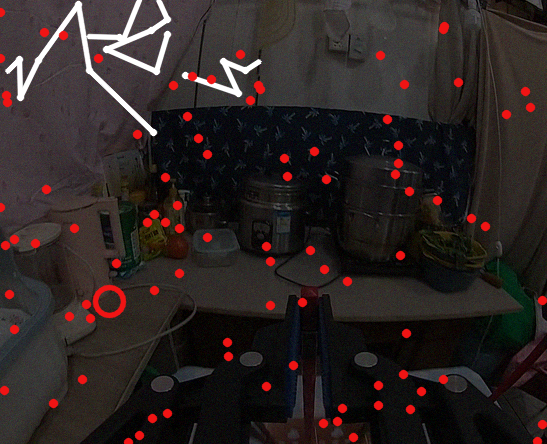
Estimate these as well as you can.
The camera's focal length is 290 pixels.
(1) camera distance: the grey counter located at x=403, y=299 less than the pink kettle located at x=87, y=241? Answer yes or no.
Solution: no
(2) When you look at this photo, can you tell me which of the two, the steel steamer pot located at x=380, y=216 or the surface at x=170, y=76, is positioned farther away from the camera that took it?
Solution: the surface at x=170, y=76
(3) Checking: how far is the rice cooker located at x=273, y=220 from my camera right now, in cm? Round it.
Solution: approx. 95 centimetres
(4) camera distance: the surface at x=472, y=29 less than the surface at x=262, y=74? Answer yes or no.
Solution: yes
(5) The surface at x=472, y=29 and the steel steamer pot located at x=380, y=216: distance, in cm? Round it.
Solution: approx. 84 centimetres
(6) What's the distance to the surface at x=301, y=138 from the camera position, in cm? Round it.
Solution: approx. 114 centimetres
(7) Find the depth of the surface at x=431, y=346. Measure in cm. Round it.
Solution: approx. 86 centimetres
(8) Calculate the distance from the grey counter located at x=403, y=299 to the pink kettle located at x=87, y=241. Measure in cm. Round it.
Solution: approx. 86 centimetres
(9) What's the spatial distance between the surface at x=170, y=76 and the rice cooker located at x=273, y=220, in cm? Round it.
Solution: approx. 82 centimetres
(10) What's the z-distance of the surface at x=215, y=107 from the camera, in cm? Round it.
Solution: approx. 113 centimetres
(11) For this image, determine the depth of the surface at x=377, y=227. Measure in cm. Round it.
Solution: approx. 85 centimetres
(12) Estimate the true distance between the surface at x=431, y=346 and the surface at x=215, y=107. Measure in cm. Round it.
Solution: approx. 125 centimetres
